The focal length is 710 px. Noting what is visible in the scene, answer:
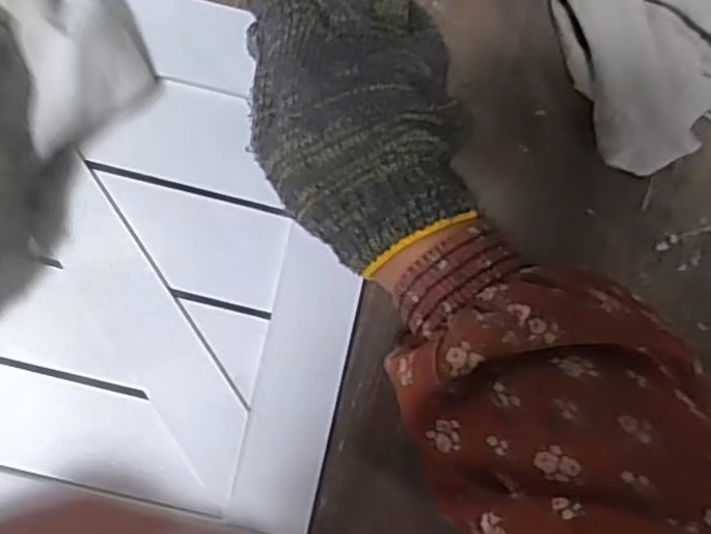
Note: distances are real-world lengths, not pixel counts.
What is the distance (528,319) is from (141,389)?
0.553ft

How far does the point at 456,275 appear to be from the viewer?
0.289 m

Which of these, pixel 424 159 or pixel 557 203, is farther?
pixel 557 203

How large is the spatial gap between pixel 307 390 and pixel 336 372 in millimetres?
16

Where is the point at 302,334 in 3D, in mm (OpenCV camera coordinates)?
(-27, 31, 335)

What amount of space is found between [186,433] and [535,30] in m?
0.264

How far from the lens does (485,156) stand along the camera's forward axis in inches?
14.63

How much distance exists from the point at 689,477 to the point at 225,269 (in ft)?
0.630

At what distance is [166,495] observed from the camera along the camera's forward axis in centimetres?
32.0

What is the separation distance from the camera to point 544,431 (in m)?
0.272

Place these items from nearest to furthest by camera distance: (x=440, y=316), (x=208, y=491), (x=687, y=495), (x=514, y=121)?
(x=687, y=495) → (x=440, y=316) → (x=208, y=491) → (x=514, y=121)

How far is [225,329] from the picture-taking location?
0.330 meters

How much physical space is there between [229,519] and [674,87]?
0.278 metres

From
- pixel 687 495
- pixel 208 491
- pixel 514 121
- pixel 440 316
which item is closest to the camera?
pixel 687 495

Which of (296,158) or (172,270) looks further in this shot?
(172,270)

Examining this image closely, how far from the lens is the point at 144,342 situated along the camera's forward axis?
1.043 feet

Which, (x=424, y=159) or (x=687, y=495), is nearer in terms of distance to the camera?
(x=687, y=495)

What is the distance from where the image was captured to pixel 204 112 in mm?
326

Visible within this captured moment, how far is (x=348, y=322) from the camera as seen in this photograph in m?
0.338

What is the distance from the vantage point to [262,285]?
0.334 meters

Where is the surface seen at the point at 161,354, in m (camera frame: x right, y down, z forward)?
(-0.091, 0.041, 0.319)

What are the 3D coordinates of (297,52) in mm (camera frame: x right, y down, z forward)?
(-24, -87, 282)

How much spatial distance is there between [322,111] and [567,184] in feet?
0.503
